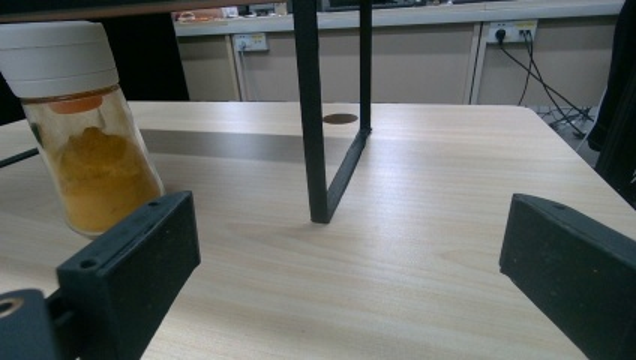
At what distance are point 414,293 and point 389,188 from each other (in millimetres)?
137

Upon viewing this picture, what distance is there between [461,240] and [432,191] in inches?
3.07

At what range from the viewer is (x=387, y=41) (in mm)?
1395

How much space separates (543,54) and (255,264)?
57.94 inches

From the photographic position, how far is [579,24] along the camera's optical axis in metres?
1.176

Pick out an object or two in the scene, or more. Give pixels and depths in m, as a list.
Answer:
- orange jar (83, 138): 0.238 m
- black shelf leg (315, 128): 0.250 m

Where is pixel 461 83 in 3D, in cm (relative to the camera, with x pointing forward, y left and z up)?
(138.0, -60.9, 41.1)

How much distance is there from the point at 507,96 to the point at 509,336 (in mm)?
1422

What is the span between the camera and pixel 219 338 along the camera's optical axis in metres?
0.186

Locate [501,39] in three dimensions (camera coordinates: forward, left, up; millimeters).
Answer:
(1264, -718, 548)

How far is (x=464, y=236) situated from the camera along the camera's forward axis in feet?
0.845

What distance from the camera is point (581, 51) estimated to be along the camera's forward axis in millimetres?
1208

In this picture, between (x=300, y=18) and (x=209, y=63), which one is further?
(x=209, y=63)

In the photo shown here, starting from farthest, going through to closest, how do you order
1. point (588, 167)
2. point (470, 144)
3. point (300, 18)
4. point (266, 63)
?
point (266, 63), point (470, 144), point (588, 167), point (300, 18)

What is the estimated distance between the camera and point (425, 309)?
19.7 centimetres

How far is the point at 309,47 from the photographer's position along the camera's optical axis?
228mm

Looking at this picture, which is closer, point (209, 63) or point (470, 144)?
point (470, 144)

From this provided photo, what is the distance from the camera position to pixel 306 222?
0.284 metres
